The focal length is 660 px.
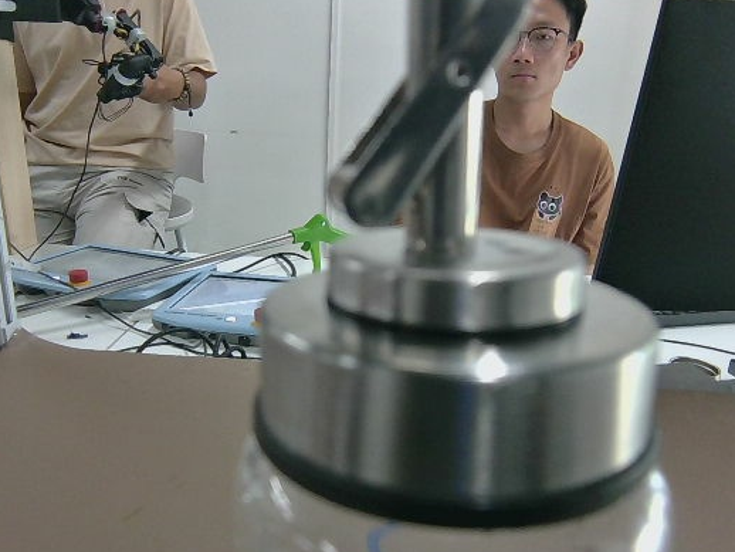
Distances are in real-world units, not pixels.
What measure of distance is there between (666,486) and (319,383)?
0.377m

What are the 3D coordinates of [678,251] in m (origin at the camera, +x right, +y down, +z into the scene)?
(0.331, -0.025, 0.704)

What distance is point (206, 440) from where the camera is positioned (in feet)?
1.645

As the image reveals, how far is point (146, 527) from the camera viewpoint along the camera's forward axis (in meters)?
0.406

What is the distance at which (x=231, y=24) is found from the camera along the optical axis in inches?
92.17

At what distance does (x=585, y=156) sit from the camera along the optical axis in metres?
1.466

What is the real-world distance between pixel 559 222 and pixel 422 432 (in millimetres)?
1362

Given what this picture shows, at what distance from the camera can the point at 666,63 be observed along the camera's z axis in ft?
2.018

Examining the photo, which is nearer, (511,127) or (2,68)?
(2,68)

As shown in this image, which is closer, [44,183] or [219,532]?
[219,532]

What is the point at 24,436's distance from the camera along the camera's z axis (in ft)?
1.621

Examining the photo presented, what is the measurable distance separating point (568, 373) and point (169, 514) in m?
0.307

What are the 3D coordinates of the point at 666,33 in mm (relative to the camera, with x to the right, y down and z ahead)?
(270, -219, 603)

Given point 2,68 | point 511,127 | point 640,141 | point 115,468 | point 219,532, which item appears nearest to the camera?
point 219,532

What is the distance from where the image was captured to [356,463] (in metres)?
0.196

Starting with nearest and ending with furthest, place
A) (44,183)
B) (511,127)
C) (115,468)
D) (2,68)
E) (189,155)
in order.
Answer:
(115,468) → (2,68) → (511,127) → (44,183) → (189,155)

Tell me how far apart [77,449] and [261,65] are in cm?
210.5

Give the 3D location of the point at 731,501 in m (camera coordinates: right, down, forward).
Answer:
(0.255, 0.158, 0.458)

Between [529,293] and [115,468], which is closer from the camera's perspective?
[529,293]

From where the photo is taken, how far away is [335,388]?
19.5cm

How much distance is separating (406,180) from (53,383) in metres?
0.483

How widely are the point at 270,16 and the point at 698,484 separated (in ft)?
7.283

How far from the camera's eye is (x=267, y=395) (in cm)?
22.0
